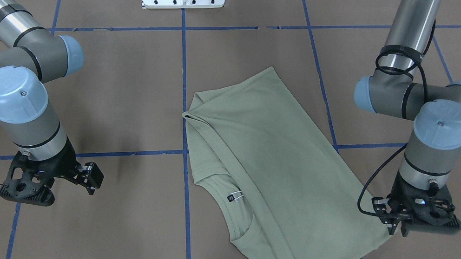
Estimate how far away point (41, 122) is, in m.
0.478
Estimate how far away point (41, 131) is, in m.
0.488
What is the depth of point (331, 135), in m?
0.878
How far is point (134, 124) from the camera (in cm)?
86.0
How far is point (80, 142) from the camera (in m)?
0.834
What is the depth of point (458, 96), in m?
0.561
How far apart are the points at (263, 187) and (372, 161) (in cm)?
30.7
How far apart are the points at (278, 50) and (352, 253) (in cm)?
57.6
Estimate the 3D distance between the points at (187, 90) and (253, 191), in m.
0.330
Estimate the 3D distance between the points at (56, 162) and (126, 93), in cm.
37.2
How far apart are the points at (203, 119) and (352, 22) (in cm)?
60.1
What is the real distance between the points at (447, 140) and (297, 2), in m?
0.709
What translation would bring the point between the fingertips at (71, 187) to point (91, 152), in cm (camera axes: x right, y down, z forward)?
-0.7, -5.6, 13.4
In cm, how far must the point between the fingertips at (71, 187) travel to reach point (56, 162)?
15.9
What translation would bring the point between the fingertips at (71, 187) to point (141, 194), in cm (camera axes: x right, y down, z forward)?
13.0, 4.1, 9.6
